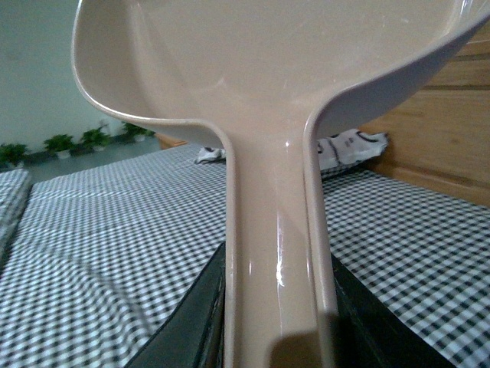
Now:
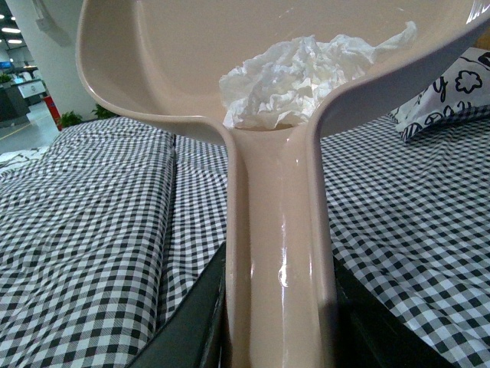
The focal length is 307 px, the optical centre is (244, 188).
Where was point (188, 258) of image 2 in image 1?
hidden
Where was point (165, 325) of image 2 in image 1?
on the gripper
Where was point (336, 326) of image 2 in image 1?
on the gripper
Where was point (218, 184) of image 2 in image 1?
hidden
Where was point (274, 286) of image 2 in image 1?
moved
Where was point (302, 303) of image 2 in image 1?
moved
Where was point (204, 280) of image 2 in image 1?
on the gripper
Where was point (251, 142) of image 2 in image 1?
moved
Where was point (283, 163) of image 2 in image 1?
moved
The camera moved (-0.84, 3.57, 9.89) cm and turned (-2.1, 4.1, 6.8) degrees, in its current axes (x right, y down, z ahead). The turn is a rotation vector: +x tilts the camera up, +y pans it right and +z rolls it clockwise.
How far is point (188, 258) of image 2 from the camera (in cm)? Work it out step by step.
Same point in image 1: hidden, so can't triangulate
Depth ≈ 55.9 cm
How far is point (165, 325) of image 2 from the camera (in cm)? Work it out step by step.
Same point in image 1: it moves with the camera, so can't triangulate
Depth ≈ 6.5 cm
